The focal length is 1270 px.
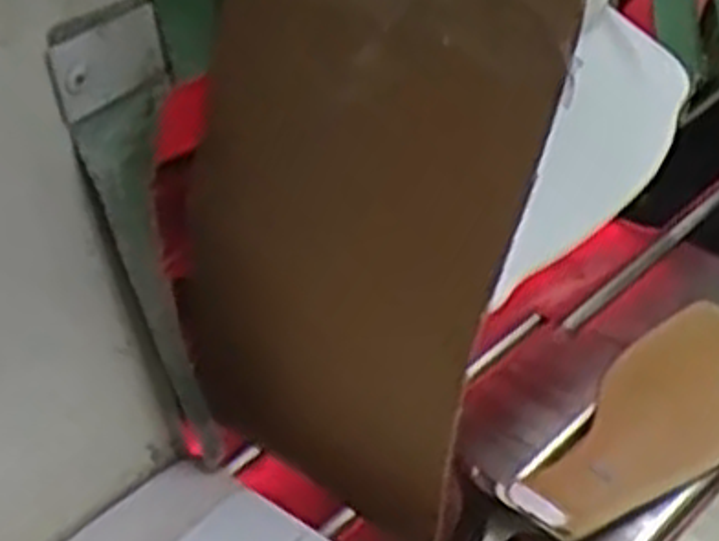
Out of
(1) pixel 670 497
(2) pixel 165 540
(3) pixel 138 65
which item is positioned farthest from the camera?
(1) pixel 670 497

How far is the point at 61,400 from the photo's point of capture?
0.47 meters

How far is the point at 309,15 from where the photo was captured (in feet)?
1.38

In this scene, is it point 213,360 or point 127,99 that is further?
point 213,360

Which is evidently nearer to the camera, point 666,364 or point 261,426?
point 261,426

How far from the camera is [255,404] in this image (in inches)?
19.36

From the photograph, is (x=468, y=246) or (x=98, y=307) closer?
(x=468, y=246)

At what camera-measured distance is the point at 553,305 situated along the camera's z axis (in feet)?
2.21

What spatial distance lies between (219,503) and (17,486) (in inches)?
2.93

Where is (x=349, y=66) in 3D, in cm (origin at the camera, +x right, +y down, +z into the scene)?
(-0.3, -6.5, 41.5)

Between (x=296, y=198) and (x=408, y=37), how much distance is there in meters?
0.07

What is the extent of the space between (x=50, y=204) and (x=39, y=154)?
1.9cm

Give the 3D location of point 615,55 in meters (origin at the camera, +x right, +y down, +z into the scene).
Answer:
(0.098, -0.082, 0.487)

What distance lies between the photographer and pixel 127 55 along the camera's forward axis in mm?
425

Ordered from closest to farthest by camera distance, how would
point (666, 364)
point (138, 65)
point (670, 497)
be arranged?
point (138, 65) → point (670, 497) → point (666, 364)

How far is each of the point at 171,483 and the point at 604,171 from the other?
208 millimetres

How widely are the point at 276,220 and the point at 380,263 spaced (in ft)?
0.15

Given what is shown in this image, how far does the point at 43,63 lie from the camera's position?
1.344 feet

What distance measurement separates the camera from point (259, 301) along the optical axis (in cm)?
47.2

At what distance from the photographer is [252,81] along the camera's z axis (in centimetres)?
44.1

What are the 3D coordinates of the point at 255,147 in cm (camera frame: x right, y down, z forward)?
(-3.6, -4.3, 44.9)

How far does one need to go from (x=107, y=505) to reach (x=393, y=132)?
0.635 feet

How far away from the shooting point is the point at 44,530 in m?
0.48
